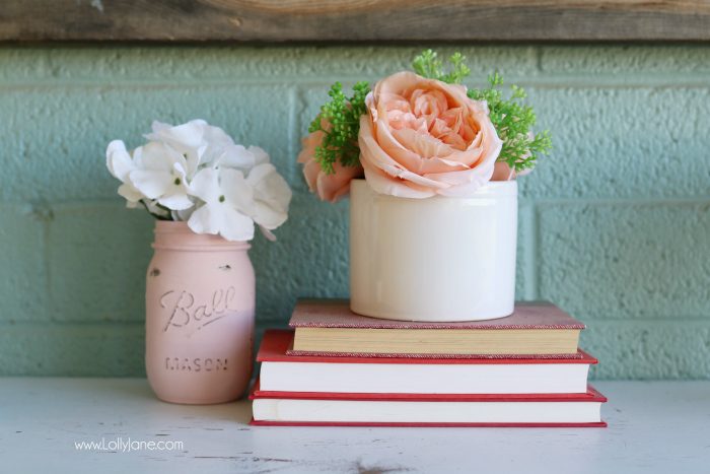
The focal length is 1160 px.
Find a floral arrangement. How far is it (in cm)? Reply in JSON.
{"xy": [422, 135], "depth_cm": 77.2}
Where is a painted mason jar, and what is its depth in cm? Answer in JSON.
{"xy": [198, 317], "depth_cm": 82.8}
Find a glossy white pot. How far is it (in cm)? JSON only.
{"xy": [433, 255], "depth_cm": 79.7}
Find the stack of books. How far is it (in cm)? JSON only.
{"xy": [427, 370], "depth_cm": 78.4}
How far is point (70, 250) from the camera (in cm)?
94.4
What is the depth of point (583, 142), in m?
0.941
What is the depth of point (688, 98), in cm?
94.0
